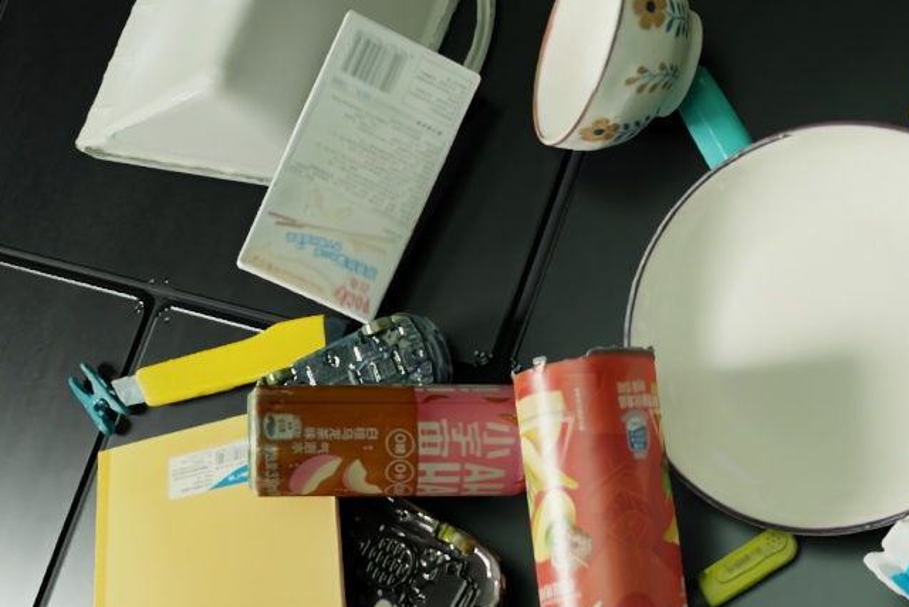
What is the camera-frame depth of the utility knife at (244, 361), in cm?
79.3
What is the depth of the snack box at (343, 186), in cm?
74.4
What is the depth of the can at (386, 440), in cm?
66.8
